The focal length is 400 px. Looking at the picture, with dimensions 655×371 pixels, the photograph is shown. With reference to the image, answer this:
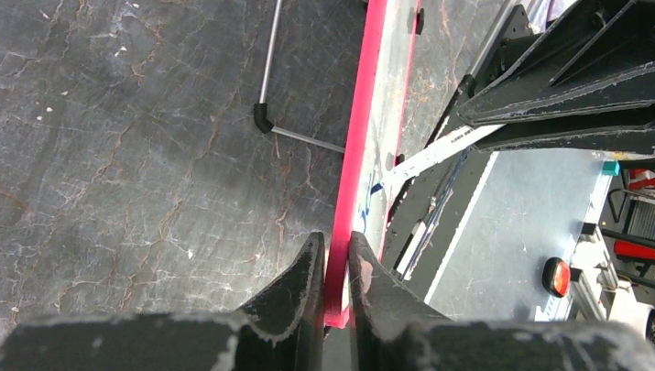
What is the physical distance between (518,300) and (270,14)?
58.9cm

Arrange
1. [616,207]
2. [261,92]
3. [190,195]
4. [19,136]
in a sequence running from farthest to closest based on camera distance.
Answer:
[616,207] → [261,92] → [190,195] → [19,136]

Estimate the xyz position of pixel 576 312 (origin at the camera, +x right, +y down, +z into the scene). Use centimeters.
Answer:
(53.3, 27.2, 81.8)

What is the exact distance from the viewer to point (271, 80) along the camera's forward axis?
341 mm

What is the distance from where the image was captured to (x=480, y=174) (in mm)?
554

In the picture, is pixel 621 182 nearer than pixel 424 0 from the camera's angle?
No

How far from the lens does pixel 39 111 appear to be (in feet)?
0.799

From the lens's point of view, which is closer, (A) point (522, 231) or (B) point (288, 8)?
(B) point (288, 8)

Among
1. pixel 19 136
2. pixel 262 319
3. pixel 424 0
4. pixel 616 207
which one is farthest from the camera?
pixel 616 207

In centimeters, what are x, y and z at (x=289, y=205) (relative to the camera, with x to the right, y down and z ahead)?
(-3.3, 1.8, 35.8)

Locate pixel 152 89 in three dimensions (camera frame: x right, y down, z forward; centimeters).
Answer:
(-12.3, -6.8, 28.3)

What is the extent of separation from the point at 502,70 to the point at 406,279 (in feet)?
1.072

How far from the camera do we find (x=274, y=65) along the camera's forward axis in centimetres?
34.2

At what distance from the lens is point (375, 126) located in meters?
0.154

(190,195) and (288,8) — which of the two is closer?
(190,195)

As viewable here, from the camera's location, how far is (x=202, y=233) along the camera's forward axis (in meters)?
0.310

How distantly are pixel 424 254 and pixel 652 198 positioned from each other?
15.236 ft

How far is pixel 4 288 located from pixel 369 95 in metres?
0.246

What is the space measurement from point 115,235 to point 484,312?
51.3 centimetres

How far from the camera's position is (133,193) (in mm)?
278

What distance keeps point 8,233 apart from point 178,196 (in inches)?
3.91

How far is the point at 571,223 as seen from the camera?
78.3 cm

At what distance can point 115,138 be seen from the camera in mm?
270
